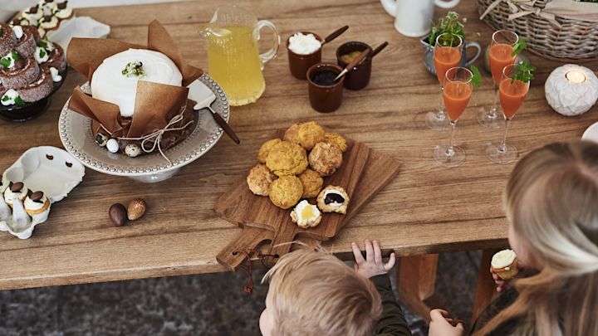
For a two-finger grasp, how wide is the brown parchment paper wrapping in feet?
0.8 feet

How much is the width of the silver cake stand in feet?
0.9 feet

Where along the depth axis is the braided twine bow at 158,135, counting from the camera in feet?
5.7 feet

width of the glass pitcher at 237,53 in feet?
0.5 feet

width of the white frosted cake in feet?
0.5 feet

